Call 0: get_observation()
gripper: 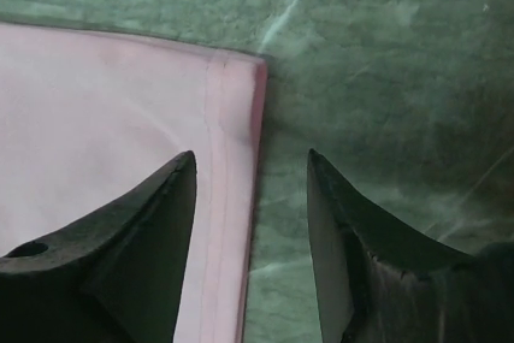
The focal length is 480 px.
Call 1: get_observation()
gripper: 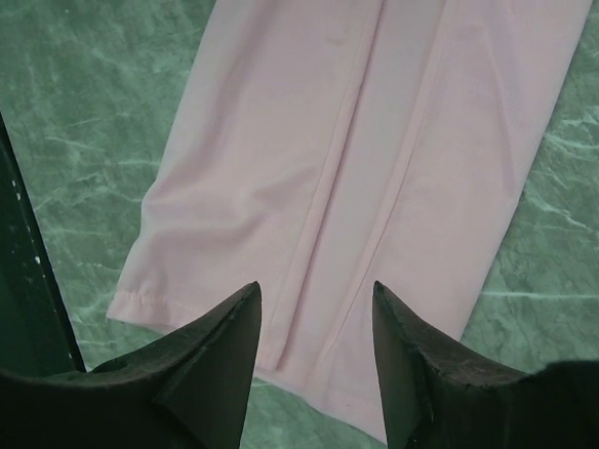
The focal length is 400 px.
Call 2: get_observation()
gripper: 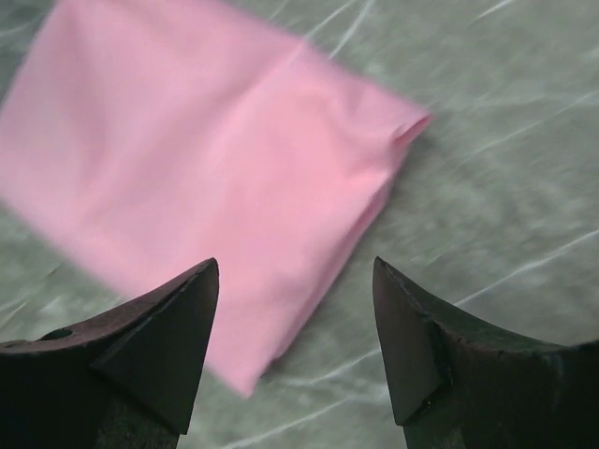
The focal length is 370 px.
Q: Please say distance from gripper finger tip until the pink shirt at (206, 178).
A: ~12.1 centimeters
